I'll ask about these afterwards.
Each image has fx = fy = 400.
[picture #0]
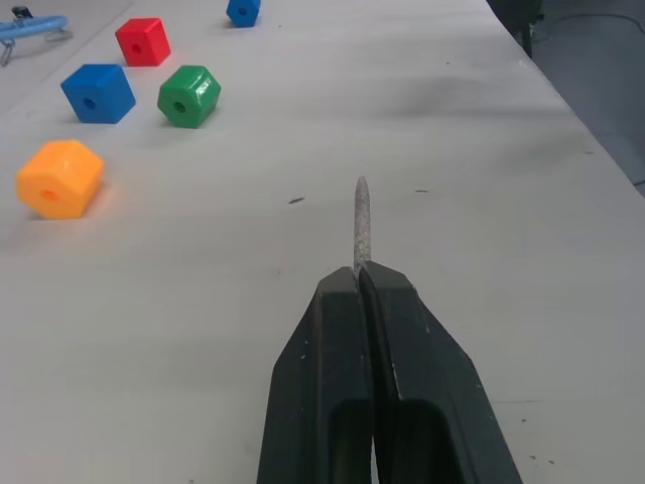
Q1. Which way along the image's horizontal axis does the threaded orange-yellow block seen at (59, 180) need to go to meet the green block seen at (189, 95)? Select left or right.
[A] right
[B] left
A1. [A] right

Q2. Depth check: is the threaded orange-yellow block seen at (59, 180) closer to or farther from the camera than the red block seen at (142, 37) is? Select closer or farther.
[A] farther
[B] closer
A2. [B] closer

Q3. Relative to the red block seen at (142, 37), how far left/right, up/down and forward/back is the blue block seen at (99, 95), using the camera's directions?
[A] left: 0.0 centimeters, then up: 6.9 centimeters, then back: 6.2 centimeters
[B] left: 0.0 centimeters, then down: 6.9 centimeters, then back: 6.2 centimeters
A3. [B] left: 0.0 centimeters, then down: 6.9 centimeters, then back: 6.2 centimeters

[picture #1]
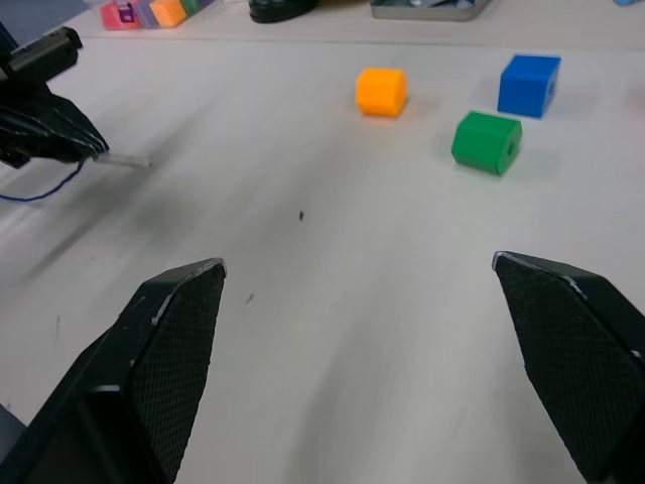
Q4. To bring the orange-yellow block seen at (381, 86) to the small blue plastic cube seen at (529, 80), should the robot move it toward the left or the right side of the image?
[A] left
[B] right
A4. [B] right

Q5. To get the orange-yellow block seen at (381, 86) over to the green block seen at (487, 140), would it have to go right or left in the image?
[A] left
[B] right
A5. [B] right

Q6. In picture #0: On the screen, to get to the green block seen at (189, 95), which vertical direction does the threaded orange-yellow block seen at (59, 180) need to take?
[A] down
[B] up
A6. [B] up

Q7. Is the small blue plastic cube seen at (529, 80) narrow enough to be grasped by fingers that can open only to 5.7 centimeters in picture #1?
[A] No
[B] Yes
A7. [B] Yes

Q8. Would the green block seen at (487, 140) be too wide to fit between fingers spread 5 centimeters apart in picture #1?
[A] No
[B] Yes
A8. [A] No

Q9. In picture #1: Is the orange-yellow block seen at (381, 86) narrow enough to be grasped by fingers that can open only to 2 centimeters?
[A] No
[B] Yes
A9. [A] No

